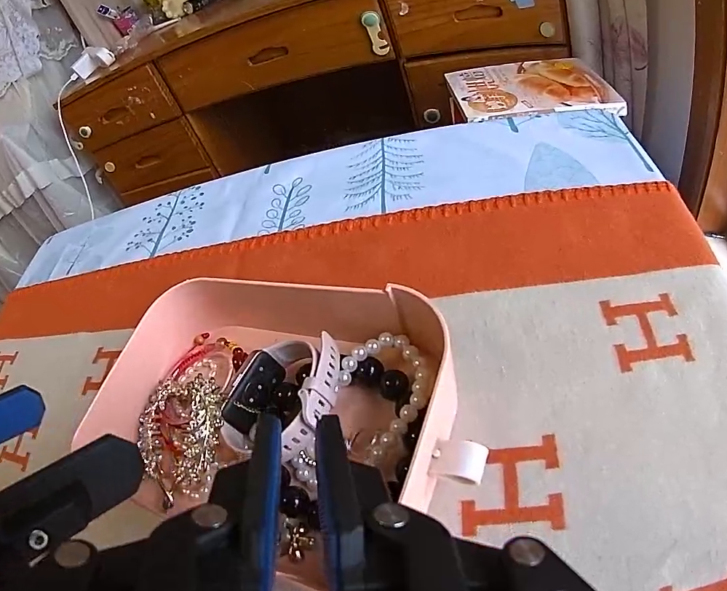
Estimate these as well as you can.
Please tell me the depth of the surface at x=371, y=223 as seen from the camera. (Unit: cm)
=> 30.6
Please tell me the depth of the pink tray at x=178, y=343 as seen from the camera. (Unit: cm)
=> 26.1
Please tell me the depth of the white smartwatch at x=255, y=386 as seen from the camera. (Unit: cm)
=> 21.9
